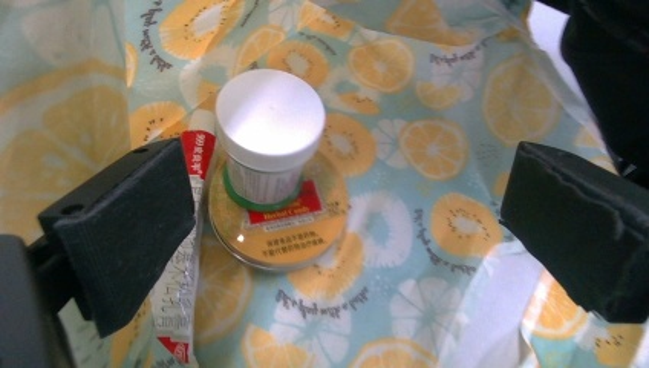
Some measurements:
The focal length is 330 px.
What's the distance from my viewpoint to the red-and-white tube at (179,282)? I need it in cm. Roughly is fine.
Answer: Around 15 centimetres.
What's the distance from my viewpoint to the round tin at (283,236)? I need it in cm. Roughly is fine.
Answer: Around 16 centimetres.
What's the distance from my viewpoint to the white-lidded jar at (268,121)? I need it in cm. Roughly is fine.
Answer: Around 12 centimetres.
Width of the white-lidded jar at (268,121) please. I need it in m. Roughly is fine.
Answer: Around 0.04 metres.
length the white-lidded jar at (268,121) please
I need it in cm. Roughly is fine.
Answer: Around 6 centimetres.
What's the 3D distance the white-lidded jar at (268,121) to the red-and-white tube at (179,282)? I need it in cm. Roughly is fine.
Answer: Around 9 centimetres.
